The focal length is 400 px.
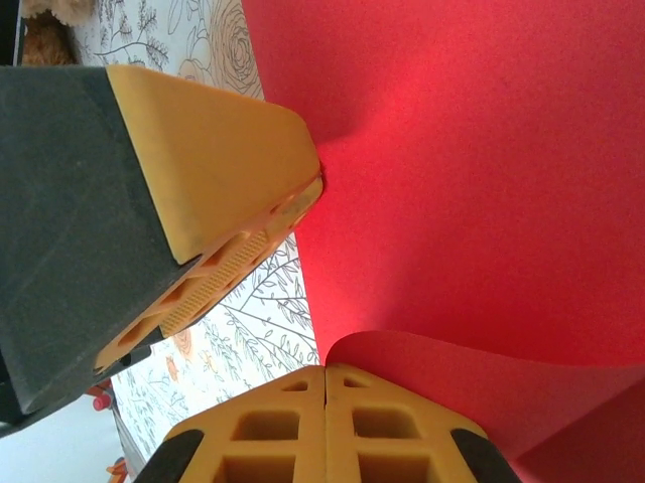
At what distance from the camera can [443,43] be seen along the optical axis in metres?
0.072

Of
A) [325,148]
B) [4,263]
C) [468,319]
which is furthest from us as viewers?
[325,148]

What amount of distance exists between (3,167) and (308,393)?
64 mm

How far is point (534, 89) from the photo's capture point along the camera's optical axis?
0.062 meters

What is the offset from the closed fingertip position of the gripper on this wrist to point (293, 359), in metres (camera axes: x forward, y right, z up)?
(0.049, -0.011, -0.009)

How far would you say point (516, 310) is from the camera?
2.83 inches

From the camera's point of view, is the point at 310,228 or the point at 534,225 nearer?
the point at 534,225

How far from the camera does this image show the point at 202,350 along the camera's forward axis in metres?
0.219

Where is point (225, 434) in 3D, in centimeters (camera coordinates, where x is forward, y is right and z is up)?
(6.3, -1.6, -3.1)

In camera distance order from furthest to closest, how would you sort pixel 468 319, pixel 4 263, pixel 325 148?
1. pixel 325 148
2. pixel 468 319
3. pixel 4 263

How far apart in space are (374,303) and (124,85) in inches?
2.79

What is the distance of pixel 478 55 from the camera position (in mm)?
68

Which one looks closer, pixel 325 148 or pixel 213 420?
pixel 213 420

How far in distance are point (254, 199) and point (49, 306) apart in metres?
0.036

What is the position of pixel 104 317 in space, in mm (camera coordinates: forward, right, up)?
(60, -34, -12)

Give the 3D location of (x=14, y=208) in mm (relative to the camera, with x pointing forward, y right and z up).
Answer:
(60, -47, 5)

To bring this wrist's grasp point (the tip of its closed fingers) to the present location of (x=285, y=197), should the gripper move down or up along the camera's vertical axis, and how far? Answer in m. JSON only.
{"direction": "up", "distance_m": 0.043}

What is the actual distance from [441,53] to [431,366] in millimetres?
59

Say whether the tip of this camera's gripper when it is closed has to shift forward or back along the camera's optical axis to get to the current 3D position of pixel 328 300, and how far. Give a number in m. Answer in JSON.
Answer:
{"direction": "forward", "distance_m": 0.022}

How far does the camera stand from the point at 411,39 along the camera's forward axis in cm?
7.7

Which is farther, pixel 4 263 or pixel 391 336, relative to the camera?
pixel 391 336

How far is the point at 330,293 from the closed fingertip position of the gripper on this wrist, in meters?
0.028

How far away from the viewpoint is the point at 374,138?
0.292ft

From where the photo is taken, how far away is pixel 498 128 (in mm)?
68

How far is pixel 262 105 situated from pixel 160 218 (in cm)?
3.3

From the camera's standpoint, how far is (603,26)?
0.054 metres

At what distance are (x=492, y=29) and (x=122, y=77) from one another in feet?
0.198
